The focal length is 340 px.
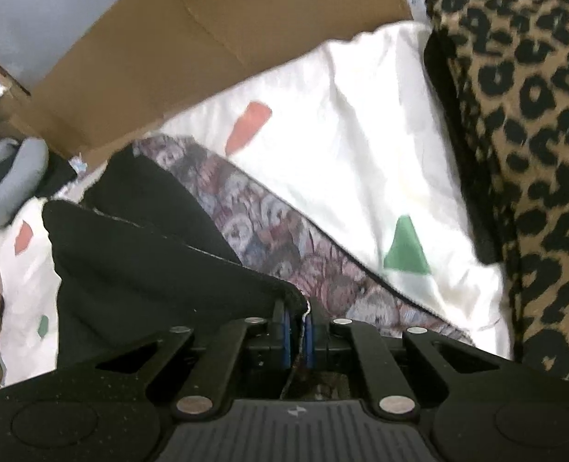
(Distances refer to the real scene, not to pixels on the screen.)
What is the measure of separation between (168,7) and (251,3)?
120mm

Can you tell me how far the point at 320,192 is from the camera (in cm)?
28.6

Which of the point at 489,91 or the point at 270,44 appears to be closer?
the point at 489,91

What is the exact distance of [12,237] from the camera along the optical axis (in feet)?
2.019

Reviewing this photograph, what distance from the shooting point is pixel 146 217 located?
37.4 cm

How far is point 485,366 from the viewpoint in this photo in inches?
2.80

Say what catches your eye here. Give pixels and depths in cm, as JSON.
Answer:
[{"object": "cardboard sheet", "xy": [219, 20], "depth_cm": 39.5}, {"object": "grey neck pillow", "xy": [5, 178], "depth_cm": 63.3}]

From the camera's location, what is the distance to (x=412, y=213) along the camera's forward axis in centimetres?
22.4

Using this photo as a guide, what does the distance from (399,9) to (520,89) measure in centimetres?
25.5

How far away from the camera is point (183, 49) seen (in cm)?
45.1

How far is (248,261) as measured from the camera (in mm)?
282

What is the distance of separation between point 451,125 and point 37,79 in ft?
2.852

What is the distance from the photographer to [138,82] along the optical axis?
0.533 meters

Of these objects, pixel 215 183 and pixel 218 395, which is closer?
pixel 218 395

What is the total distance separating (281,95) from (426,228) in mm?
251

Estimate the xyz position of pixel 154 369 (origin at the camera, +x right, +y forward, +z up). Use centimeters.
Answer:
(-3.0, 7.0, -3.1)

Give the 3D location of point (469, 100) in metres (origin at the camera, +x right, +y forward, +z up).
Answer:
(0.107, 0.172, 0.076)

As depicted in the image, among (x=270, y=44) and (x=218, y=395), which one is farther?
(x=270, y=44)
